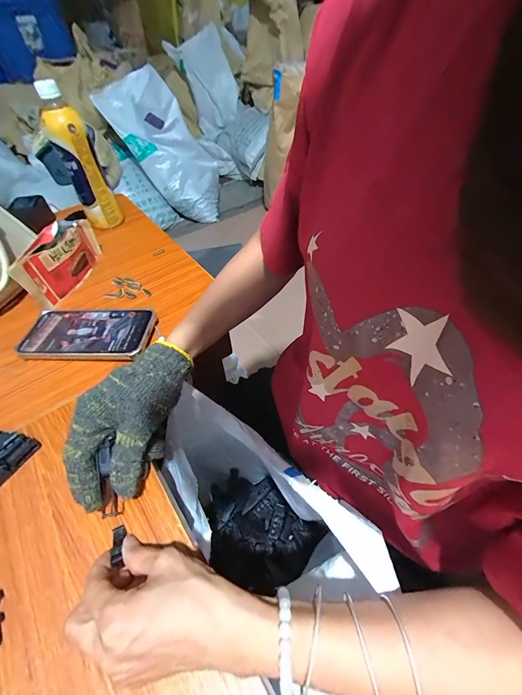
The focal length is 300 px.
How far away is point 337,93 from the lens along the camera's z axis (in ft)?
0.55

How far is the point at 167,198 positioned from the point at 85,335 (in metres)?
1.50

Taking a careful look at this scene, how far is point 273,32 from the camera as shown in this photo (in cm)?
163.7

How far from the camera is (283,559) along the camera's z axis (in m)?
0.44

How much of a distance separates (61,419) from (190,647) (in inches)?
10.11

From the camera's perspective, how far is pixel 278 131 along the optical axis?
4.144ft

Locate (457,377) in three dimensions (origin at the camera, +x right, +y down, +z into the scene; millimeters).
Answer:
(86, 13, 131)

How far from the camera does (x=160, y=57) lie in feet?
6.58

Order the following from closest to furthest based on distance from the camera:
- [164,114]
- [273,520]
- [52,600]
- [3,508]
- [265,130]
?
[52,600] → [3,508] → [273,520] → [164,114] → [265,130]

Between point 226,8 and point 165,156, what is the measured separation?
1.17m

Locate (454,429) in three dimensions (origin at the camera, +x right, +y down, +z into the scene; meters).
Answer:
(0.088, 0.038, 0.138)

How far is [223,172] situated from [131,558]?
2239 mm

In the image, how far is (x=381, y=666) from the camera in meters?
0.18

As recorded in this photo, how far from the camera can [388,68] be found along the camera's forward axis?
0.491 ft

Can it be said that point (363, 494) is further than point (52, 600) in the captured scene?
Yes

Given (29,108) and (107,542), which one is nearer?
(107,542)

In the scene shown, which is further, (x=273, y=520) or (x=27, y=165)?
(x=27, y=165)

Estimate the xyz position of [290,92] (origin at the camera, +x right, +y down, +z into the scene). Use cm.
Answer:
(11.8, -101.8, 120.0)

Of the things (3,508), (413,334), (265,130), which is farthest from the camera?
(265,130)

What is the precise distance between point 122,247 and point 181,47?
75.00 inches

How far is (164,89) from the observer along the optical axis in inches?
53.67

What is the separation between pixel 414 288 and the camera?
0.15 metres

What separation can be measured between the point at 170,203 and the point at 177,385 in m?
1.68
